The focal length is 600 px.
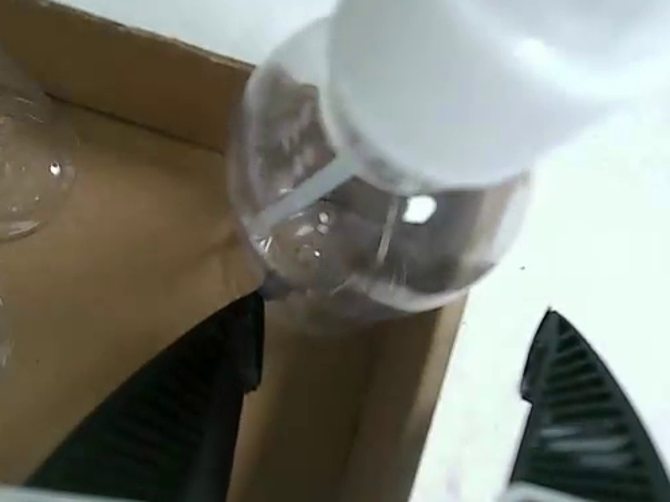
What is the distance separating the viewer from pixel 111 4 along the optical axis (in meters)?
0.205

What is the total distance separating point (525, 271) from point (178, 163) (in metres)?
0.119

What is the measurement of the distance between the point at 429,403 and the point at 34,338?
12.5 centimetres

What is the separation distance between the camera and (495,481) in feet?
0.605

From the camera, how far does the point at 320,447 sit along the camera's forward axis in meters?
0.181

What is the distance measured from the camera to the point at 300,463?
0.588 feet

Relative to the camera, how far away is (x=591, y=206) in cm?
20.8

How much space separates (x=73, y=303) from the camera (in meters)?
0.183

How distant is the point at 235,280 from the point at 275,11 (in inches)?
3.73

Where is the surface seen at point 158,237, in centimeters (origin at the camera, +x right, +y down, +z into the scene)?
(-5.6, -0.4, 19.0)

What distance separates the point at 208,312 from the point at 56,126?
76 millimetres

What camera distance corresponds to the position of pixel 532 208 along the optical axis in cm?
20.6

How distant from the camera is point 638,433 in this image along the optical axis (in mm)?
93

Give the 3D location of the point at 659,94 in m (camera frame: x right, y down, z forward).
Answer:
(0.116, -0.056, 0.219)

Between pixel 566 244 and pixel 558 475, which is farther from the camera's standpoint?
pixel 566 244

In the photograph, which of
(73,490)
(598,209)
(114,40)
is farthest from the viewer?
(598,209)

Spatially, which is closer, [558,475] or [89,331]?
[558,475]
